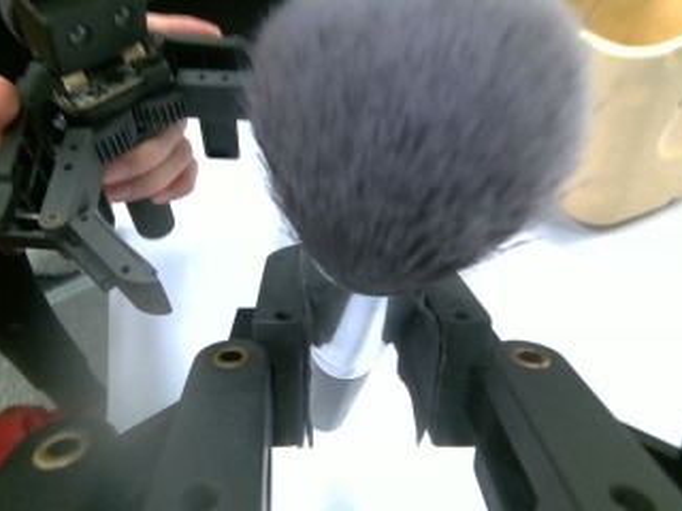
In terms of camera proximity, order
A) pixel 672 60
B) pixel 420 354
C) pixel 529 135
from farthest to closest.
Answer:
pixel 672 60
pixel 420 354
pixel 529 135

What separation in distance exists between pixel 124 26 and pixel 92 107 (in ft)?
0.117

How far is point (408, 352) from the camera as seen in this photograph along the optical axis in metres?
0.092

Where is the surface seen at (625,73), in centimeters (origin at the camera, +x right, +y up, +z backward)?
(11.8, 7.6, -20.0)

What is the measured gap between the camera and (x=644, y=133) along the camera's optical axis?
220 millimetres

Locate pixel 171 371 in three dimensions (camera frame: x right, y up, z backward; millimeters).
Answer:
(-101, -69, -268)

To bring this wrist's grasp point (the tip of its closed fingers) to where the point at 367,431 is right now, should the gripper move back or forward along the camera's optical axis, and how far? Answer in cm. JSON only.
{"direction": "forward", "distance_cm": 11.1}

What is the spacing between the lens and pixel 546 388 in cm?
6.4

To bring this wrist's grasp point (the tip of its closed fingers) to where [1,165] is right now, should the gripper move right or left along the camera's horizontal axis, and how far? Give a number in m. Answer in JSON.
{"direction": "left", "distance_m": 0.124}

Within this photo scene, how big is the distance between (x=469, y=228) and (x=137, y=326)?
0.289 m

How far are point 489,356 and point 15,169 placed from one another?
0.572 feet

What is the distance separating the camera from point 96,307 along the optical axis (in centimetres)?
122.6

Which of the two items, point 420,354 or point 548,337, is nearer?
point 420,354

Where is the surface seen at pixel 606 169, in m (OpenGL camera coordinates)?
(0.131, 0.043, -0.237)

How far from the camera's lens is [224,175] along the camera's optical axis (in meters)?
0.387

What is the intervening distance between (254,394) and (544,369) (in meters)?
0.042

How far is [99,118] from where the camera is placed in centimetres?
18.3

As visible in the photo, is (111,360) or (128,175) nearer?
(128,175)

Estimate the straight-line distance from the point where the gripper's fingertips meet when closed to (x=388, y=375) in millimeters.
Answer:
141

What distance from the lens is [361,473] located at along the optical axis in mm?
212

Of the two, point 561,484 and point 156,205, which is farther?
point 156,205

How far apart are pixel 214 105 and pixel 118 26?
48 millimetres

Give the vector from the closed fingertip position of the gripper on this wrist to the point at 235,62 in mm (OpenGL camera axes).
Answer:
(-49, 94, -94)

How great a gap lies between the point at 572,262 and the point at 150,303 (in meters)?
0.221

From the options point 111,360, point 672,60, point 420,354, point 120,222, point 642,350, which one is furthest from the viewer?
point 120,222

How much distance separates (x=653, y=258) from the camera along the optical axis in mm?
254

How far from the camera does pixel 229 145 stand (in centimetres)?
22.3
